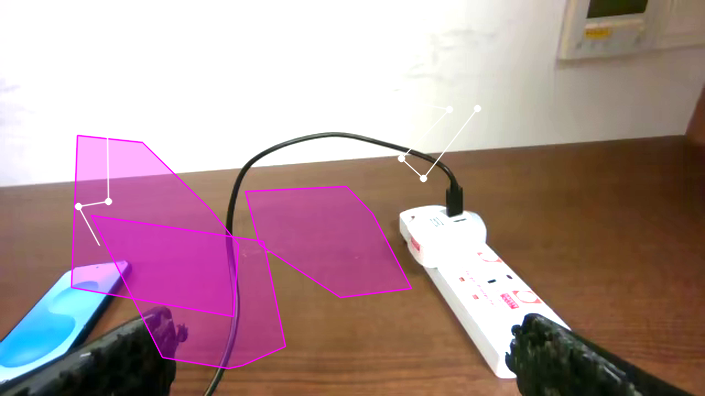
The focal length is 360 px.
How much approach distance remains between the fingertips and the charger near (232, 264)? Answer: 250 millimetres.
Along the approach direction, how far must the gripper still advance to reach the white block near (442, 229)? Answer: 208 millimetres.
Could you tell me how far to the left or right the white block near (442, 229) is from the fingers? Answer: 81 millimetres to the right.
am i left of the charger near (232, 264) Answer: Nope.
